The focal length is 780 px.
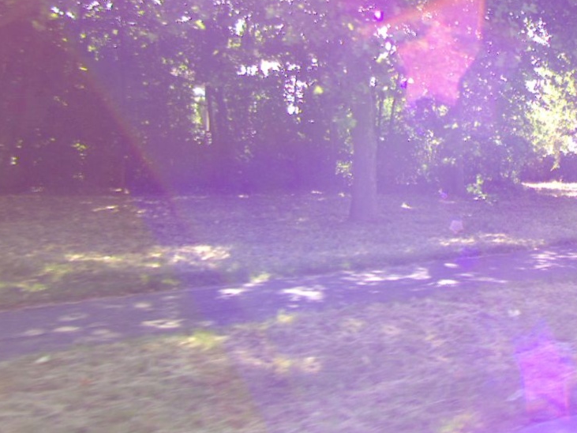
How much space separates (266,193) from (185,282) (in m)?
16.3

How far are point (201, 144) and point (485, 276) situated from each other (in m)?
21.7

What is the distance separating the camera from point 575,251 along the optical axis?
1210cm

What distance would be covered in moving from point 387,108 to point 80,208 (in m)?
18.0

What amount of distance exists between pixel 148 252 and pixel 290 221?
5440 millimetres

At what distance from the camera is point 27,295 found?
9181 millimetres

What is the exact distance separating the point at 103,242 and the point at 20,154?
577 inches

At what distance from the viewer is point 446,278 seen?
9875mm

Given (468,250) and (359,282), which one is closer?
(359,282)

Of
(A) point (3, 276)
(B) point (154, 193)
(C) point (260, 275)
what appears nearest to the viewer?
(C) point (260, 275)

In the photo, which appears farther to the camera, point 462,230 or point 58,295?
point 462,230

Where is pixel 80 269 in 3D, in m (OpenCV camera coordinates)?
(-2.74, 0.66, 11.35)

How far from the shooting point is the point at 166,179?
28.4 metres

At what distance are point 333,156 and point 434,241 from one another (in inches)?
690

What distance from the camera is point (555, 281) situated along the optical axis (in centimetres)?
888

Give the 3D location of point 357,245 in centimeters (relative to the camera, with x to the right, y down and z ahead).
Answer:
(121, 48, 1352)

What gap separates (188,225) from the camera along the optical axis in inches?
690

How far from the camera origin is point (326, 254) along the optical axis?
1246cm

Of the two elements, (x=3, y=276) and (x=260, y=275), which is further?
(x=3, y=276)

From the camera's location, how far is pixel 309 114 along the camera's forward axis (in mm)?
31927

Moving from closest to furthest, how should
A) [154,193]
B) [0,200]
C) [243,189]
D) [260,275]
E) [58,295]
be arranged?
[58,295]
[260,275]
[0,200]
[154,193]
[243,189]

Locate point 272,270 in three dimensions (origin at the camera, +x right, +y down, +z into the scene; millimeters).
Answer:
(-175, 679, 10628)

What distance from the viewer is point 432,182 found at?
30.0 meters
